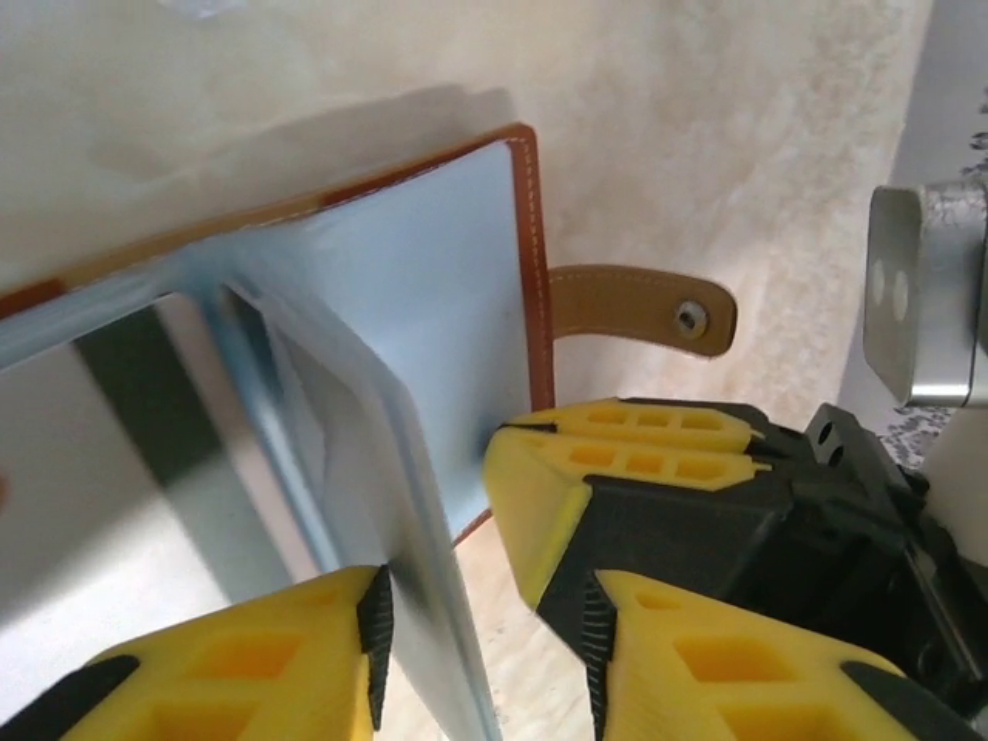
How far must the end effector move forward until its tips are level with the strap in centimeters? Answer in a sentence.
Answer:
It's 7.7 cm.
Left or right of the gripper: the strap? Tell me briefly.
Answer:
Right, as far as I can tell.
Compute the up-down displacement of the strap from the gripper's pointing axis in the gripper frame. Report lengths in centimeters. Answer in a sentence.
Answer:
I'd say 2.0 cm up.
